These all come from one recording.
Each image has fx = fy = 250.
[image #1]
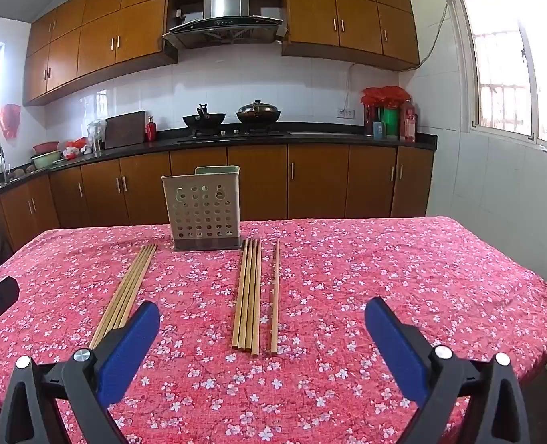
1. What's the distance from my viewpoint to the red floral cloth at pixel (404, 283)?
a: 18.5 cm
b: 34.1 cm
b
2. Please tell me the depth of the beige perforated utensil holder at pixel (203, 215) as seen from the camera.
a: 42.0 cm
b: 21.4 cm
a
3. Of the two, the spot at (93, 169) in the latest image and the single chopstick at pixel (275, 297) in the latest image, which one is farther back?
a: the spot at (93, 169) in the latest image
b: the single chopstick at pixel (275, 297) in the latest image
a
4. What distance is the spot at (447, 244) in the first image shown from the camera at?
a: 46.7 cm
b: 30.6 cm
a
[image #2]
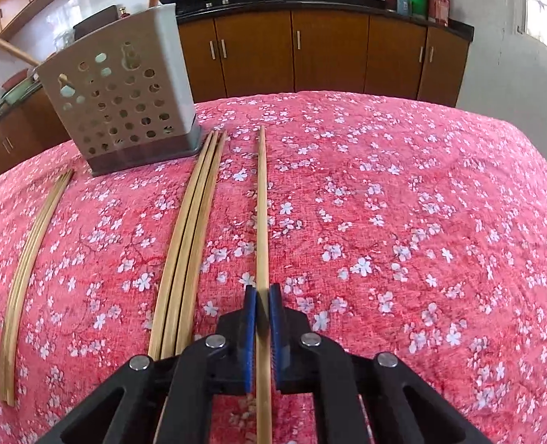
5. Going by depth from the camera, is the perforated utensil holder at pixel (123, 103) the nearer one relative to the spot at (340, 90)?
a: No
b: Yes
b
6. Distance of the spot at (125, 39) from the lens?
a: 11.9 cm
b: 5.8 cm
a
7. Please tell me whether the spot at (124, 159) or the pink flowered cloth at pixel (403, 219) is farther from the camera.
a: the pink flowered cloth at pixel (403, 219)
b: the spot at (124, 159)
b
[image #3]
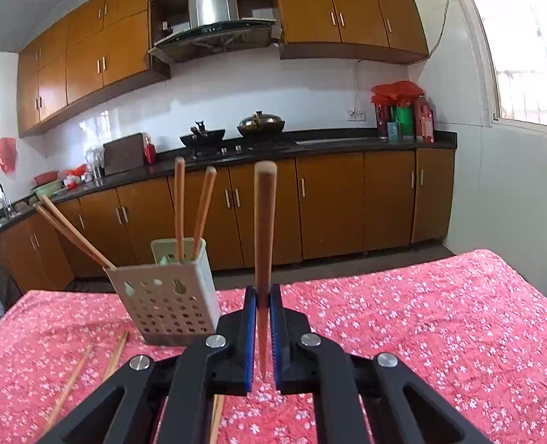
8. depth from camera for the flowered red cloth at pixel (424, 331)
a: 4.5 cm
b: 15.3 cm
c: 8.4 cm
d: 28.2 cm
d
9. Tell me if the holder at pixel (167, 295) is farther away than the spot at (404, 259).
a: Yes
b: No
b
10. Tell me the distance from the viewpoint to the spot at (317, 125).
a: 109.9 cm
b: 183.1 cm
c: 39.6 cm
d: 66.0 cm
b
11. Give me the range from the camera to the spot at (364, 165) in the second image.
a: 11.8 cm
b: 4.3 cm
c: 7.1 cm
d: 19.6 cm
d
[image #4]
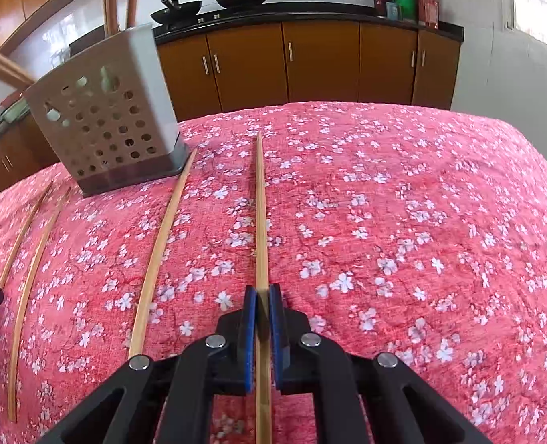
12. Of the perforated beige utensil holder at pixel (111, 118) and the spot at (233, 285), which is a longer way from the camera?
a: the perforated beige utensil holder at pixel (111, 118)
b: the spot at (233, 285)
a
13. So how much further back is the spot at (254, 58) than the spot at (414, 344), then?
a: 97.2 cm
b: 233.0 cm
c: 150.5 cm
a
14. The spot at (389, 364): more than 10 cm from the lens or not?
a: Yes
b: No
b
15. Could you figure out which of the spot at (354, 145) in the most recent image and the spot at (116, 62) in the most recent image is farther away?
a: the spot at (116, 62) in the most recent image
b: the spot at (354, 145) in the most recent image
b
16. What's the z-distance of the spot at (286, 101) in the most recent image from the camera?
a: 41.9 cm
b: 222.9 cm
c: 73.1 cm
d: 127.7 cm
d
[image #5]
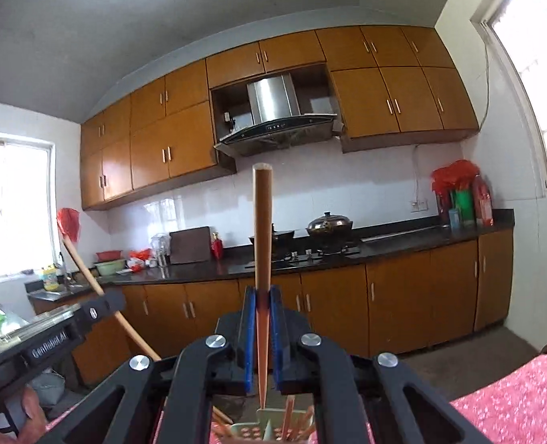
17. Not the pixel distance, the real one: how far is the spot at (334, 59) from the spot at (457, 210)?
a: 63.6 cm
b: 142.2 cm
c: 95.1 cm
b
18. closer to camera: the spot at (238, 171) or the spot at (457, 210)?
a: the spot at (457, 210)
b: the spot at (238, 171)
a
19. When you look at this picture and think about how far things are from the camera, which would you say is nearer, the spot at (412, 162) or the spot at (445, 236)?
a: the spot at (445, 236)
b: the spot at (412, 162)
a
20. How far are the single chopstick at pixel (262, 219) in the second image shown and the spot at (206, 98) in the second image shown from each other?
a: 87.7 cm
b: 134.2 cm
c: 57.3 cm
b
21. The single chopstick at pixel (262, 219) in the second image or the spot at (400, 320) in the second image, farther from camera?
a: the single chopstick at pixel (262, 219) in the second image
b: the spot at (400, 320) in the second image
a
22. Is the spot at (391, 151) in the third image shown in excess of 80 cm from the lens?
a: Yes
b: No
a
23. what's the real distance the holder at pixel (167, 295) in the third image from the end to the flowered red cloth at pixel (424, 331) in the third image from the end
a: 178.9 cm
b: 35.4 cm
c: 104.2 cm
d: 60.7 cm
b
